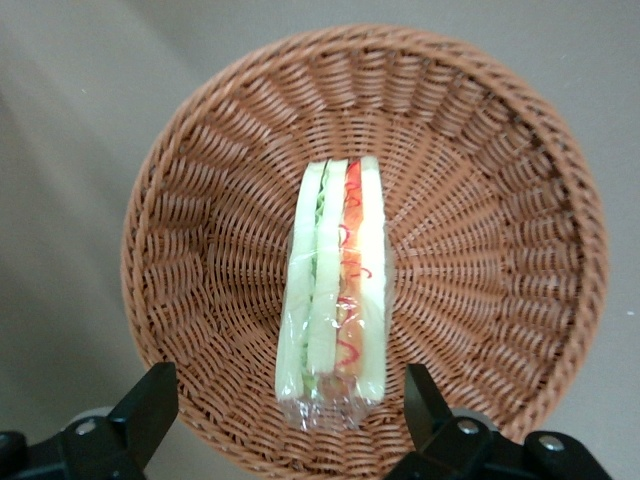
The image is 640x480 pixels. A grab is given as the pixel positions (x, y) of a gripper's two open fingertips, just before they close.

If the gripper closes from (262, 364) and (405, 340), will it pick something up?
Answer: Yes

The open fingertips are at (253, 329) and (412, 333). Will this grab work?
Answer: Yes

